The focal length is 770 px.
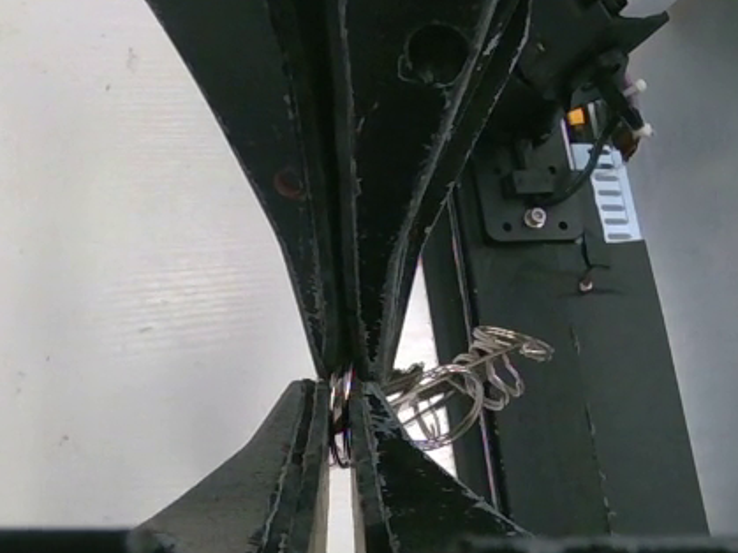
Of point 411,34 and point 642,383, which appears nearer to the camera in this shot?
point 411,34

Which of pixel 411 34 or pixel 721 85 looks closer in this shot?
pixel 411 34

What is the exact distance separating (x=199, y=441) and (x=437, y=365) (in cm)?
14.6

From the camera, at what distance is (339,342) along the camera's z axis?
5.57 inches

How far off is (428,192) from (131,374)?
0.33m

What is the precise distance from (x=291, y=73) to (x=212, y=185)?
0.37m

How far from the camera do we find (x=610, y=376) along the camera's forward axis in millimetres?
485

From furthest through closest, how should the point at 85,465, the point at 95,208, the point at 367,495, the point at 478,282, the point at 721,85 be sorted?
the point at 721,85
the point at 478,282
the point at 95,208
the point at 85,465
the point at 367,495

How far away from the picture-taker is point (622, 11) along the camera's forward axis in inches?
15.58

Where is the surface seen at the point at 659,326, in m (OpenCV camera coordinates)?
(0.191, 0.033, 0.506)

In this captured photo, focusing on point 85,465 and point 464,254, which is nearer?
point 85,465

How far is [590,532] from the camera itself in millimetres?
450

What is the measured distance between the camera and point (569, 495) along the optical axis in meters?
0.46

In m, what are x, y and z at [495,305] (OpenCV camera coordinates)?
(0.079, 0.019, 0.483)

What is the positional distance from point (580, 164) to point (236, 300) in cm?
25.3

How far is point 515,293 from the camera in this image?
489mm

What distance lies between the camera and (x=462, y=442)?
0.45 meters

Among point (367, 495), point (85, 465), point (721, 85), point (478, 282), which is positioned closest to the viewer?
point (367, 495)

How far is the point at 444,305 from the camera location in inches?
18.84

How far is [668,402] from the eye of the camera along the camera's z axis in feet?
1.61

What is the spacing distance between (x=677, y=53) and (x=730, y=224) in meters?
0.14

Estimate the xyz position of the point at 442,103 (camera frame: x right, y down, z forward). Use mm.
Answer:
(10, -23, 101)

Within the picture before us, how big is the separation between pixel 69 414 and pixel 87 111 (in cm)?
18.3
